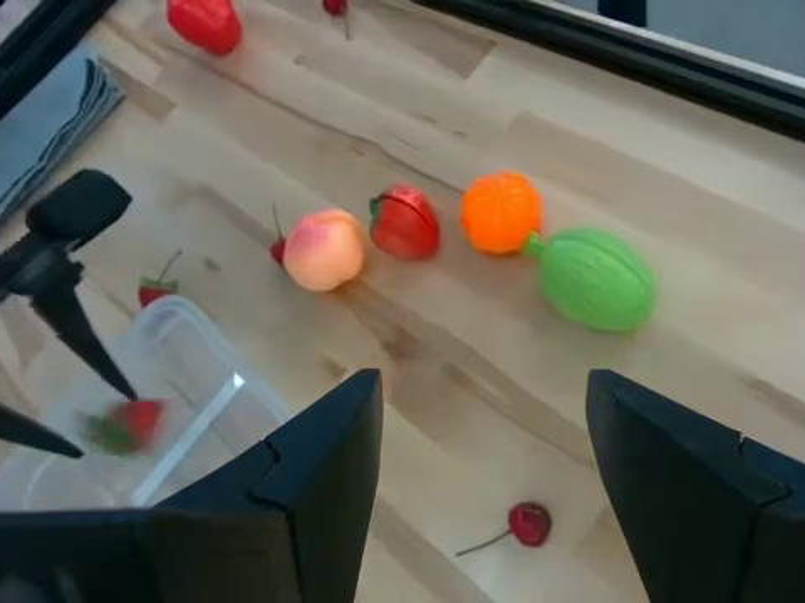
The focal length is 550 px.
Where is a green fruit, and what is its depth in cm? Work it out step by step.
Position in the image: (596, 278)
Edge pixels: (551, 237), (639, 324)
Size in pixels = sqrt((639 - 551)**2 + (324 - 237)**2) = 124 px
Actual size ~ 6.7 cm
Distance = focal length * actual size / size in pixels = 550 * 6.7 / 124 = 29.7 cm
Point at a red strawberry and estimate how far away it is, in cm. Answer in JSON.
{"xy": [156, 287], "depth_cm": 42.9}
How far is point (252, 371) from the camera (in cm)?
37.7
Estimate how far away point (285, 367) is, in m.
0.370
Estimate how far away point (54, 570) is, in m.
0.035
